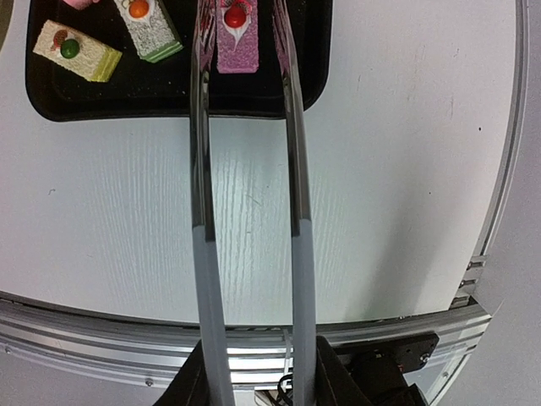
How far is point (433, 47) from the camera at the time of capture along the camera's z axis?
0.207 metres

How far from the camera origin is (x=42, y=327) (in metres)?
0.272

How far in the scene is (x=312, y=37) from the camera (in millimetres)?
191

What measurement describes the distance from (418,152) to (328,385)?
0.237 metres

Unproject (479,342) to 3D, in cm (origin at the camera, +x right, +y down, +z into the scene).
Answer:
(31.9, 20.7, 31.5)

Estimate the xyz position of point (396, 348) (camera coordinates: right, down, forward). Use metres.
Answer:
(0.167, 0.184, 0.311)

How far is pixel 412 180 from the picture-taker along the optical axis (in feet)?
0.824

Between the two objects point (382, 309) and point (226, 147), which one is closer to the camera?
point (226, 147)

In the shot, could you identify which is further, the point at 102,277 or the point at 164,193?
the point at 102,277

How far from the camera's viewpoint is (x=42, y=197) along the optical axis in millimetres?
227

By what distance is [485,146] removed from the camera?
9.62 inches

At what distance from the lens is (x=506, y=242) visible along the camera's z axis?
0.949 ft

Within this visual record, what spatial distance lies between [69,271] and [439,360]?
507 mm

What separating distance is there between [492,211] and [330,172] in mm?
247

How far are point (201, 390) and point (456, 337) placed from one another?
0.423 m

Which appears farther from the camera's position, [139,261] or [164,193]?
[139,261]

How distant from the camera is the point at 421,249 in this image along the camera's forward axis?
281mm
